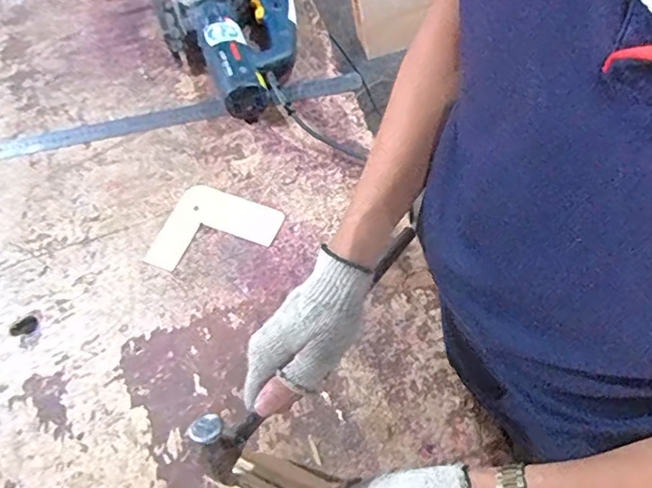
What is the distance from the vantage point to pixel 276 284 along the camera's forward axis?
664 millimetres

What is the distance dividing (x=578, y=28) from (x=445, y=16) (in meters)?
0.212

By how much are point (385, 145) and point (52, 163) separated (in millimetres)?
542

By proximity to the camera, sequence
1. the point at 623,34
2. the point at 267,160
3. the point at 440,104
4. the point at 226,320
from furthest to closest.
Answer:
the point at 267,160
the point at 226,320
the point at 440,104
the point at 623,34

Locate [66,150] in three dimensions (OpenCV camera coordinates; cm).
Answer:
(-34.5, -12.5, 78.9)

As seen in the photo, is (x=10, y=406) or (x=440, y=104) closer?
(x=440, y=104)

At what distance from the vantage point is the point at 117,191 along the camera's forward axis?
0.758 m

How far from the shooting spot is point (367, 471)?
1.810 feet

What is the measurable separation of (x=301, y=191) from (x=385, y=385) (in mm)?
277

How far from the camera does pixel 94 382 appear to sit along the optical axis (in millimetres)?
649

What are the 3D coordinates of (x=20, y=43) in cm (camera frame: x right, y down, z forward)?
(-45.8, -30.5, 90.6)

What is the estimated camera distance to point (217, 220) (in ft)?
2.347

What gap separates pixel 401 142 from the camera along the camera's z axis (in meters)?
0.425

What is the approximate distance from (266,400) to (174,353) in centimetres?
27.4

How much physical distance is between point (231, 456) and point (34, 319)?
0.431m

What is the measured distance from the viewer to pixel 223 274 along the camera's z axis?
2.235 ft

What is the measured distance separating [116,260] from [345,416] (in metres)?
0.356

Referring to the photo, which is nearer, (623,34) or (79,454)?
(623,34)

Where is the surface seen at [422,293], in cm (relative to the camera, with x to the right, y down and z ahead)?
(11.7, 6.0, 62.5)

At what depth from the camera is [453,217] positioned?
38.7 cm

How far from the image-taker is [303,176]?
72.0cm

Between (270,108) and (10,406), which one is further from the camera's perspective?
(270,108)

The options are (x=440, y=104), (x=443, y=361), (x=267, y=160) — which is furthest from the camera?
(x=267, y=160)
